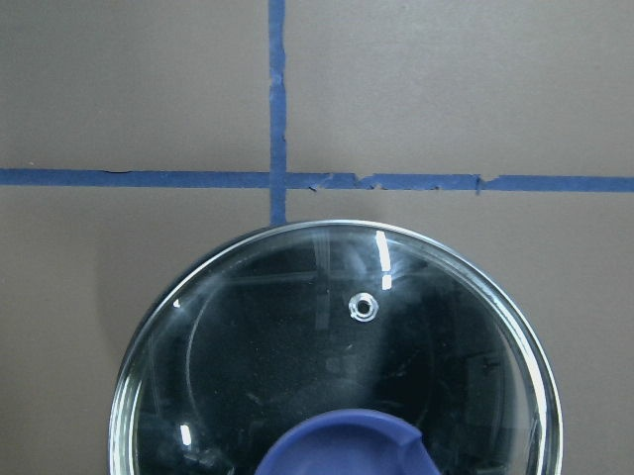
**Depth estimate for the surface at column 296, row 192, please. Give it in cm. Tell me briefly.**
Looks like 28.4 cm.

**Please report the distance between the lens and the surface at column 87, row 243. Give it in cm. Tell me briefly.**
About 27.7 cm from the camera.

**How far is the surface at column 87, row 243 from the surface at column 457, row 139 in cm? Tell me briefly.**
Just about 23.6 cm.

